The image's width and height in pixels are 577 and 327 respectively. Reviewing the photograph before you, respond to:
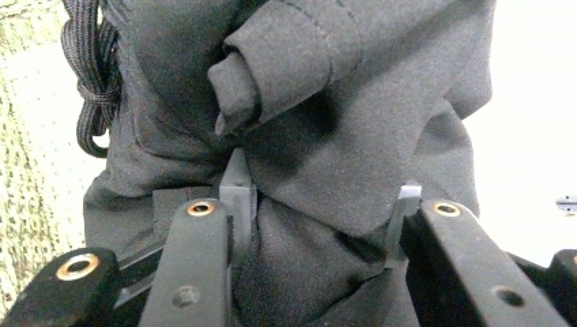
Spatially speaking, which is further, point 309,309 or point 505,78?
point 505,78

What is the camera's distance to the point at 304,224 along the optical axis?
3.41 inches

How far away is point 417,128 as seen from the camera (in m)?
0.078

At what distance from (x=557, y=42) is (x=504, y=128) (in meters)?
0.156

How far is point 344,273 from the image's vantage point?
0.085 m

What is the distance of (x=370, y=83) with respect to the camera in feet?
0.237

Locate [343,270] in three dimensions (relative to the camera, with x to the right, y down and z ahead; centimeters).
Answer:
(1.6, 3.1, 8.5)

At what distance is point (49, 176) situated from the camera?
0.260 meters

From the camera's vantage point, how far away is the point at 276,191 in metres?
0.086

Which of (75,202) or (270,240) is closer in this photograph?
(270,240)

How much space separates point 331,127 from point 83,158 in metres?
0.272

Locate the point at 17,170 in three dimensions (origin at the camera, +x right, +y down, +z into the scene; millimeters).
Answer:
(-224, 7, 242)

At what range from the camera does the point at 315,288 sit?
85mm

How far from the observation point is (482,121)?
334mm

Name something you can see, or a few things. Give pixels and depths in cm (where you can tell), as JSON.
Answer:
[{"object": "black garment", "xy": [340, 115], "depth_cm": 7.5}, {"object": "black cord", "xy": [87, 89]}]

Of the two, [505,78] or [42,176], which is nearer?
[42,176]

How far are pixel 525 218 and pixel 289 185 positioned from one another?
1.154 feet
